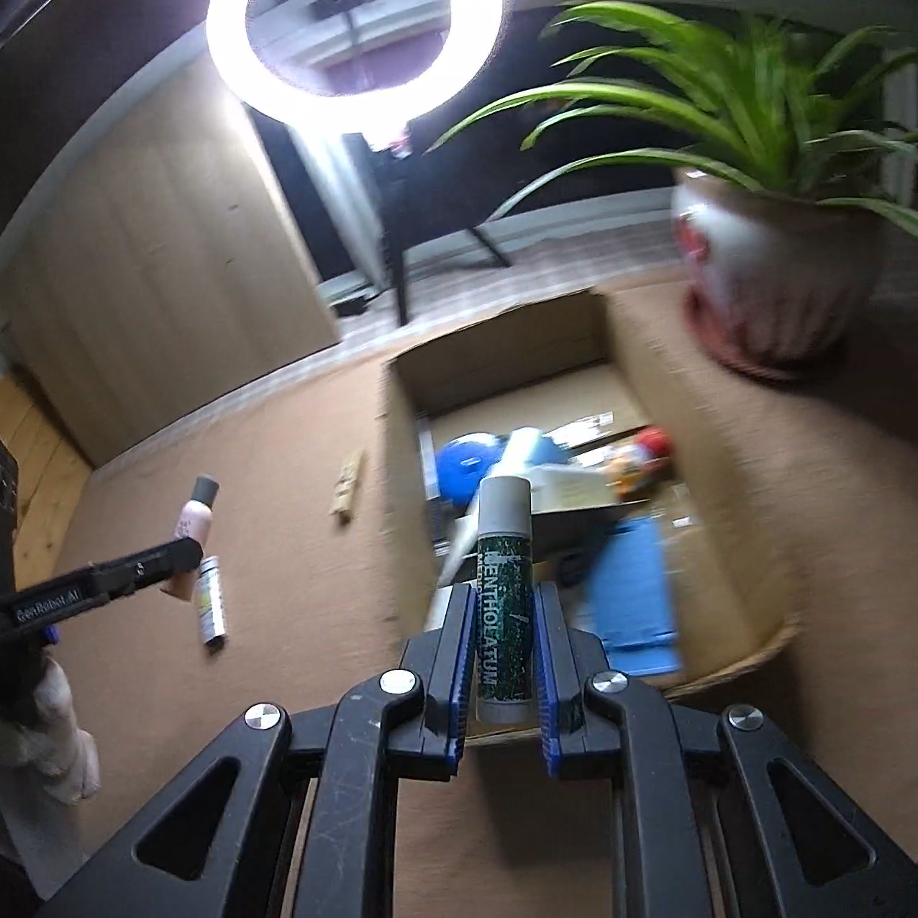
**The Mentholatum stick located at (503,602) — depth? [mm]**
Approx. 110 mm

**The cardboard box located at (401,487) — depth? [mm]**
Approx. 247 mm

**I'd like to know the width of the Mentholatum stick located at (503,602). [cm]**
Approx. 1.4 cm

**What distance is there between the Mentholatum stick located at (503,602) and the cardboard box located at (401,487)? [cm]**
Approx. 15.1 cm

